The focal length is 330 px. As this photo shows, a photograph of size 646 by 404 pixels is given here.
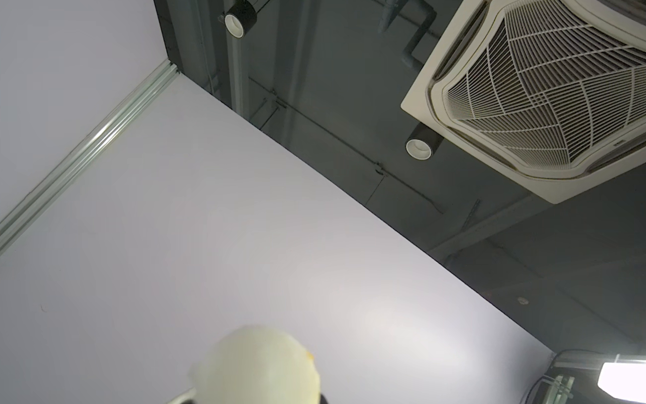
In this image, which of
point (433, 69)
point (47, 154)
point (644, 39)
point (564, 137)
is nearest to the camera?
point (47, 154)

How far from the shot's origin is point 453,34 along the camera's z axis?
1691 millimetres

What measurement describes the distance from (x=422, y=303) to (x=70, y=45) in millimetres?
801

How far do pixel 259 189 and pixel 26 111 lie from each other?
0.45 m

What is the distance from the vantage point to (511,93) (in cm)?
170.9

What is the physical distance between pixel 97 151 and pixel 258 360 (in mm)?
788

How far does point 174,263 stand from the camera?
0.63 m

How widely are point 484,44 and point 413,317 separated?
1.34 m

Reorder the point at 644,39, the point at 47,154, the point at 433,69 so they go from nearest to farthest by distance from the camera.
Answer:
the point at 47,154 < the point at 644,39 < the point at 433,69

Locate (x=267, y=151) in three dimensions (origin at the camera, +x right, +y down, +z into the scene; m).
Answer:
(-0.132, -0.107, 0.764)

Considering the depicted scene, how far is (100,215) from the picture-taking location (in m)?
0.63

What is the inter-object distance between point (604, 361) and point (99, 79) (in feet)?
3.36

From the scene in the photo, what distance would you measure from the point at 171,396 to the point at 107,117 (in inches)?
22.43

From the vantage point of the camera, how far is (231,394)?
0.205ft

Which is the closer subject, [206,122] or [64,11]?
[64,11]

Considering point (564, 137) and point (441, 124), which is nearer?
point (564, 137)

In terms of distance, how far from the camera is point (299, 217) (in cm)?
72.5

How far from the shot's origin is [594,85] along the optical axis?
1.53m

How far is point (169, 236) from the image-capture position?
649 mm

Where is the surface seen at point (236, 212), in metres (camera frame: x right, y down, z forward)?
(-0.190, 0.021, 0.698)

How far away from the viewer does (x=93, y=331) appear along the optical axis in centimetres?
55.5

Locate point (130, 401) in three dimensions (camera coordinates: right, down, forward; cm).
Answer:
(-34.7, 33.8, 53.0)

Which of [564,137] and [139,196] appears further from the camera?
[564,137]
